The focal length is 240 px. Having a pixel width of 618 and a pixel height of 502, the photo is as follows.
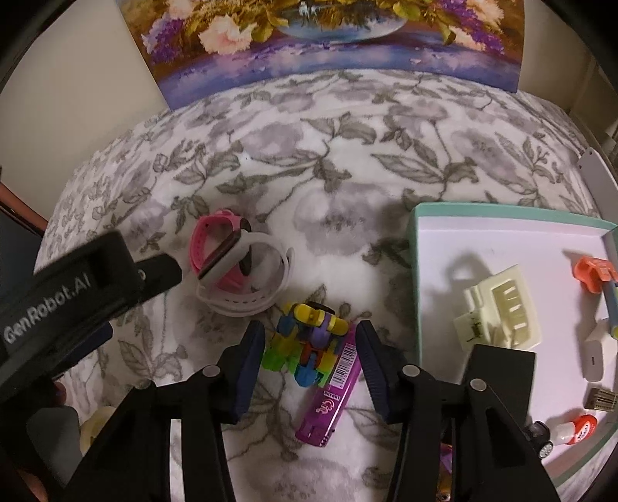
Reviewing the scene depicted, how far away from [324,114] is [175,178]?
0.549 feet

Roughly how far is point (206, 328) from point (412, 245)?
0.500 ft

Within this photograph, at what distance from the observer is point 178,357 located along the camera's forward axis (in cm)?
15.6

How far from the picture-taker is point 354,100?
21.3 cm

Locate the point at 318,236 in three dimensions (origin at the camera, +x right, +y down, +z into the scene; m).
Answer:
(0.008, -0.020, 0.165)

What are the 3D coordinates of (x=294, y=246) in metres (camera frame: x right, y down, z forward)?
(-0.010, -0.013, 0.167)

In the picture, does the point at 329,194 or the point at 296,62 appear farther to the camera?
the point at 296,62

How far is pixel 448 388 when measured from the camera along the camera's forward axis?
6.7 centimetres

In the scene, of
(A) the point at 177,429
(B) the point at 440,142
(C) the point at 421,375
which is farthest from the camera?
(B) the point at 440,142

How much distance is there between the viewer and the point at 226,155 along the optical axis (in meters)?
0.204

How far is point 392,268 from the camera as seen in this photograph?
0.149 metres

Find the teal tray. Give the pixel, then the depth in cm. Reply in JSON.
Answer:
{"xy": [415, 270], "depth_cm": 11.7}

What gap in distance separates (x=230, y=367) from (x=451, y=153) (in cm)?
23.0

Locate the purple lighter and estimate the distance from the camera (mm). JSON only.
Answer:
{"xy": [333, 394], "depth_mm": 121}

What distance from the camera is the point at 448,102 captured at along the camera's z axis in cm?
19.0

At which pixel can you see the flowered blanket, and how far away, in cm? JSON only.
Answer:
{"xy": [348, 166], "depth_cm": 18.2}

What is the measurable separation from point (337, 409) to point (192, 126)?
35.9 centimetres

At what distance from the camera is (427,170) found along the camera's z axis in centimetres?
16.7

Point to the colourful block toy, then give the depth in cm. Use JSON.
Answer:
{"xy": [307, 346], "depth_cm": 11.1}

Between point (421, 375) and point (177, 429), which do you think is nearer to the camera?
point (421, 375)

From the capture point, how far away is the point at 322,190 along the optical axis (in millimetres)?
174
